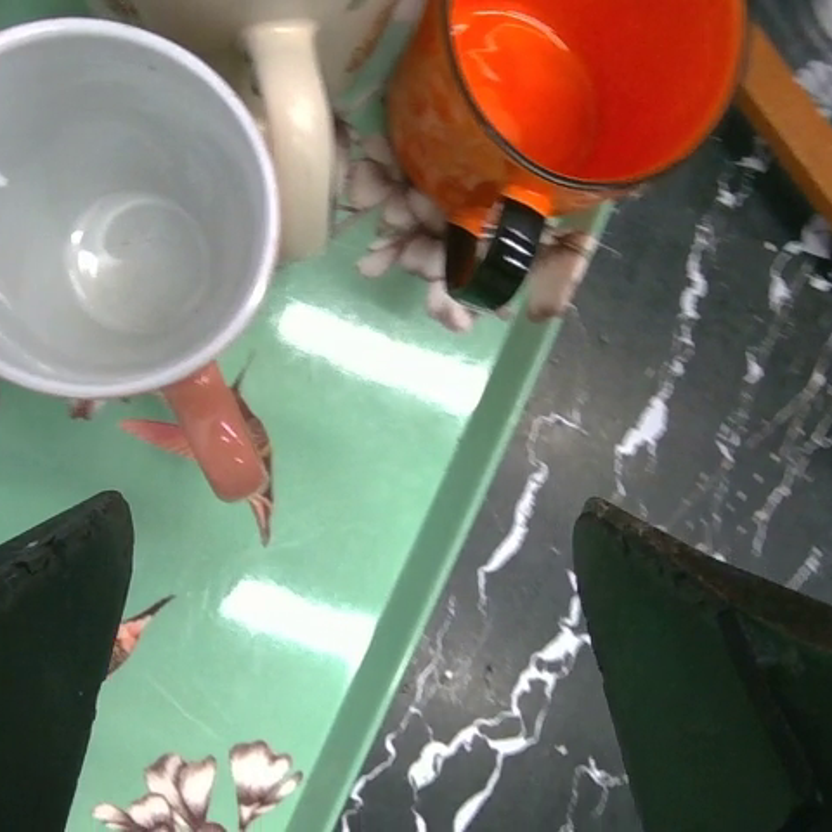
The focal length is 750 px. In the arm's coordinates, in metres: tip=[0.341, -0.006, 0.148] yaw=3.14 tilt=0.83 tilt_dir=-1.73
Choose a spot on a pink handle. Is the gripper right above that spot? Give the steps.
Pink handle: pixel (200, 397)
Going straight down, the gripper lands at: (296, 451)
Gap right in the picture ≈ -0.032 m
Gap up in the picture ≈ 0.022 m
Picture right, in the arm's axes = (cos(yaw), sin(yaw)) = (cos(3.14), sin(3.14)) = (-1.000, 0.002)
Picture up, in the arm's axes = (-sin(yaw), cos(yaw)) = (-0.002, -1.000)
Move = gap right × picture right + gap up × picture up = -0.032 × (-1.000, 0.002) + 0.022 × (-0.002, -1.000) = (0.032, -0.022) m
New position = tip + move = (0.341, -0.006) + (0.032, -0.022) = (0.373, -0.028) m
Length of the move = √(0.032² + (-0.022)²) = 0.039 m
Lined up (within 0.02 m)? 0.039 ≥ 0.02, so no
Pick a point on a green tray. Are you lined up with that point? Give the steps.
Green tray: pixel (250, 685)
Going straight down, the gripper lands at: (296, 451)
Gap right in the picture ≈ -0.018 m
Gap up in the picture ≈ -0.088 m
Picture right, in the arm's axes = (cos(yaw), sin(yaw)) = (cos(3.14), sin(3.14)) = (-1.000, 0.002)
Picture up, in the arm's axes = (-sin(yaw), cos(yaw)) = (-0.002, -1.000)
Move = gap right × picture right + gap up × picture up = -0.018 × (-1.000, 0.002) + (-0.088) × (-0.002, -1.000) = (0.018, 0.088) m
New position = tip + move = (0.341, -0.006) + (0.018, 0.088) = (0.359, 0.082) m
Length of the move = √(0.018² + 0.088²) = 0.090 m
Lined up (within 0.02 m)? 0.090 ≥ 0.02, so no
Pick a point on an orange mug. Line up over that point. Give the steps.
Orange mug: pixel (557, 96)
Going straight down, the gripper lands at: (296, 451)
Gap right in the picture ≈ 0.095 m
Gap up in the picture ≈ 0.131 m
Picture right, in the arm's axes = (cos(yaw), sin(yaw)) = (cos(3.14), sin(3.14)) = (-1.000, 0.002)
Picture up, in the arm's axes = (-sin(yaw), cos(yaw)) = (-0.002, -1.000)
Move = gap right × picture right + gap up × picture up = 0.095 × (-1.000, 0.002) + 0.131 × (-0.002, -1.000) = (-0.095, -0.131) m
New position = tip + move = (0.341, -0.006) + (-0.095, -0.131) = (0.246, -0.137) m
Length of the move = √((-0.095)² + (-0.131)²) = 0.162 m
Lined up to begin with (within 0.02 m)? 0.162 ≥ 0.02, so no
